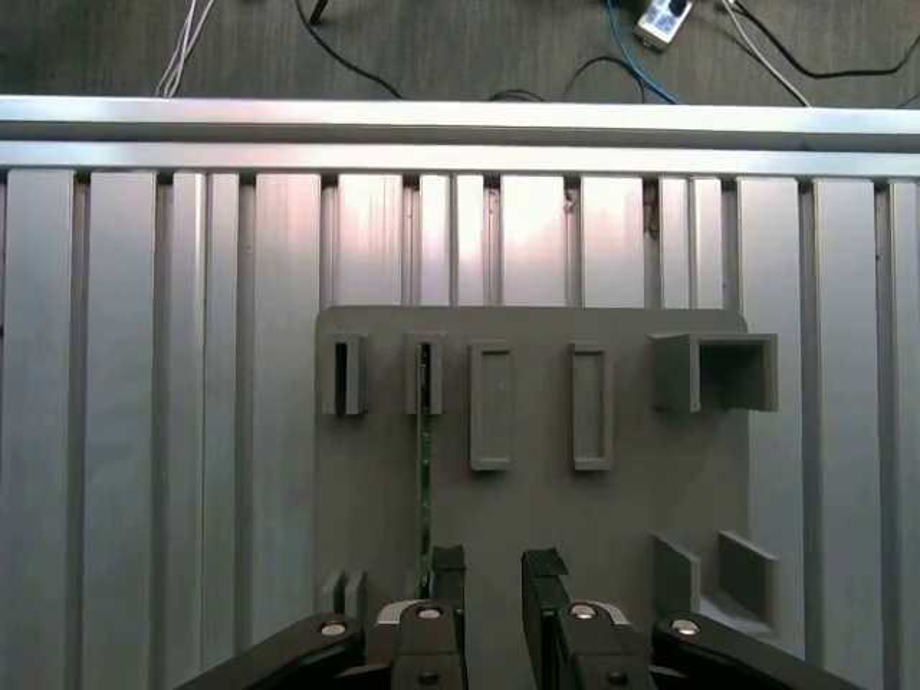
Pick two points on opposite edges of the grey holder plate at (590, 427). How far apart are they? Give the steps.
Physical span ≈ 20.5 cm
Opposite edges: (315, 497), (746, 497)
Span in pixels = 746 − 315 = 431 px
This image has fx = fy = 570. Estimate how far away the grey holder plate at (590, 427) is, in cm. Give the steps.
Depth = focal length × physical span / span in pixels = 570 × 20.5 / 431 = 27.1 cm
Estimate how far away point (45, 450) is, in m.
0.27
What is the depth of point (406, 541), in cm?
26.5
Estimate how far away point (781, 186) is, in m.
0.28
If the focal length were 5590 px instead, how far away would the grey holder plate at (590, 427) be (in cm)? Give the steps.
Depth = focal length × physical span / span in pixels = 5590 × 20.5 / 431 = 265.9 cm
